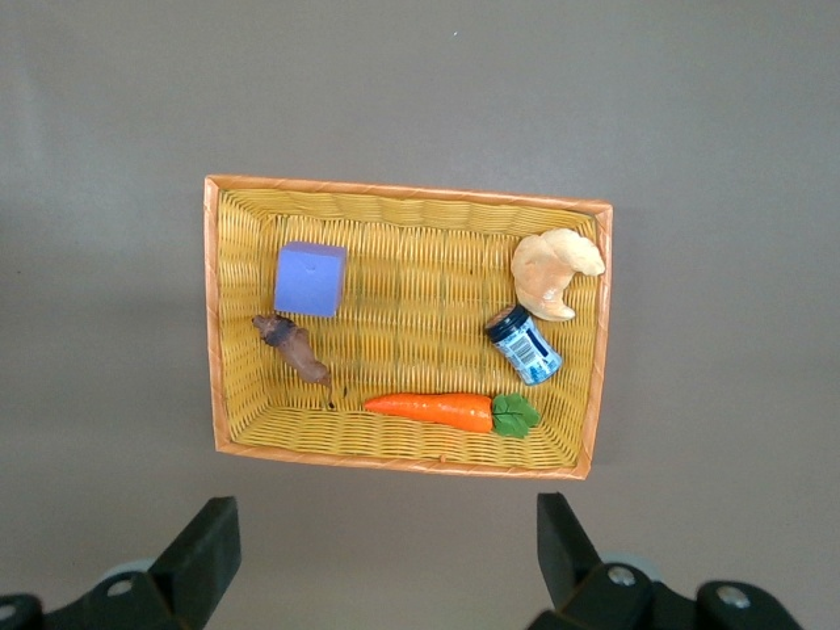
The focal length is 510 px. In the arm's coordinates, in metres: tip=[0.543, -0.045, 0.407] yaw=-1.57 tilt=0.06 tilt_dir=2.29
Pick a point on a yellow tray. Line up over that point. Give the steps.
Yellow tray: at (408, 453)
Spot straight below the gripper: (426, 314)
Error right in the image ~ -0.018 m
Error up in the image ~ -0.141 m
Image right, in the arm's axes = (cos(yaw), sin(yaw)) = (cos(-1.57), sin(-1.57)) = (0.001, -1.000)
Image up, in the arm's axes = (-sin(yaw), cos(yaw)) = (1.000, 0.001)
Move = error right * image right + error up * image up = -0.018 * (0.001, -1.000) + (-0.141) * (1.000, 0.001) = (-0.141, 0.018) m
Goal = tip + move = (0.543, -0.045) + (-0.141, 0.018) = (0.402, -0.027) m
Length of the move = sqrt((-0.141)**2 + 0.018**2) = 0.142 m
Lined up before the move (within 0.02 m)? 0.142 >= 0.02, so no
